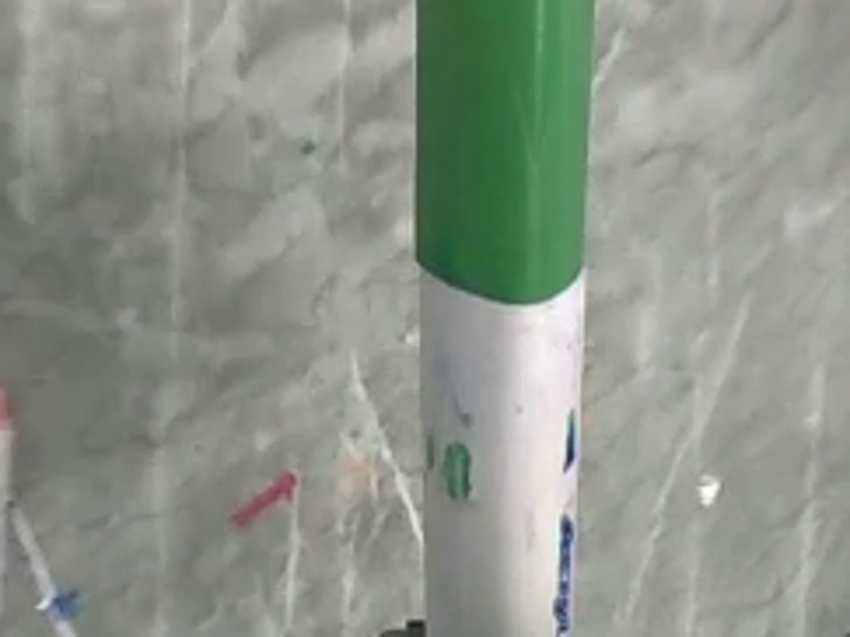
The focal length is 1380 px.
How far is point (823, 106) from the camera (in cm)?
38.7
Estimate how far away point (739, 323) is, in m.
0.374
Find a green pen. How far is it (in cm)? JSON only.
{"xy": [501, 484], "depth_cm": 10.2}
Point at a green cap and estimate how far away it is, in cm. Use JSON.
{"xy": [508, 50], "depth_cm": 8.7}
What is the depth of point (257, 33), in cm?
26.2
